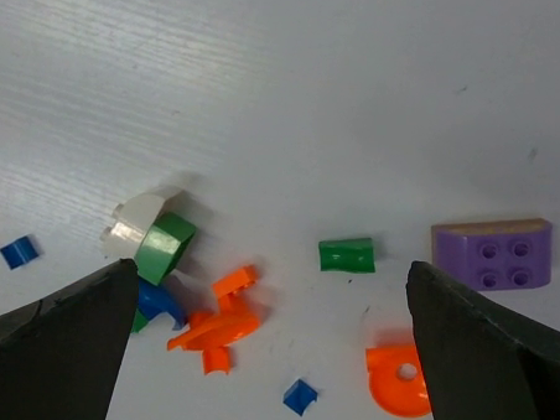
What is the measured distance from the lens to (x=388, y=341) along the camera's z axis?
0.30 m

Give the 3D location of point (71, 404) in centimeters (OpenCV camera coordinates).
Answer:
(-4.6, 4.3, 10.6)

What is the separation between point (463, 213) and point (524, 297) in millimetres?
64

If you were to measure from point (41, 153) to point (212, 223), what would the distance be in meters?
0.12

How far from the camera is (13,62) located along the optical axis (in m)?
0.29

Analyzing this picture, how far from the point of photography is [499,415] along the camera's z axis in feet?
0.27

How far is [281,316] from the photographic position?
12.04 inches

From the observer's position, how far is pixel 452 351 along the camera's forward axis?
106mm

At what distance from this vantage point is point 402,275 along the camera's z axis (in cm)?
29.2

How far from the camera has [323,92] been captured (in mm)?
274

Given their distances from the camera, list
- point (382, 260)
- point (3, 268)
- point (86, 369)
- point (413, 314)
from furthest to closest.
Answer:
point (3, 268)
point (382, 260)
point (413, 314)
point (86, 369)

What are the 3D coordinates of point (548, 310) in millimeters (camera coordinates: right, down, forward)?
(161, 60, 286)

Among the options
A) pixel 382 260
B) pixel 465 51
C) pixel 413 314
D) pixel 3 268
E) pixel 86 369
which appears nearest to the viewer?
pixel 86 369

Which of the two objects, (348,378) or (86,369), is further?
(348,378)

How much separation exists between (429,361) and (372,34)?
19.6 centimetres

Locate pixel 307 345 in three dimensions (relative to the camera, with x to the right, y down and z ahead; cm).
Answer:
(1.8, 8.6, 30.8)

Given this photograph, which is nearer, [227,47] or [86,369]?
[86,369]

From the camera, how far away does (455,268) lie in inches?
10.32

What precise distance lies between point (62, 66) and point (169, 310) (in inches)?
6.18

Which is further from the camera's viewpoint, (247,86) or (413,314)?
(247,86)

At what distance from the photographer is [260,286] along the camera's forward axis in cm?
30.3

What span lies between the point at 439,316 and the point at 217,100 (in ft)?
0.67

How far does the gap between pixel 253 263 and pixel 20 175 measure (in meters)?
0.16
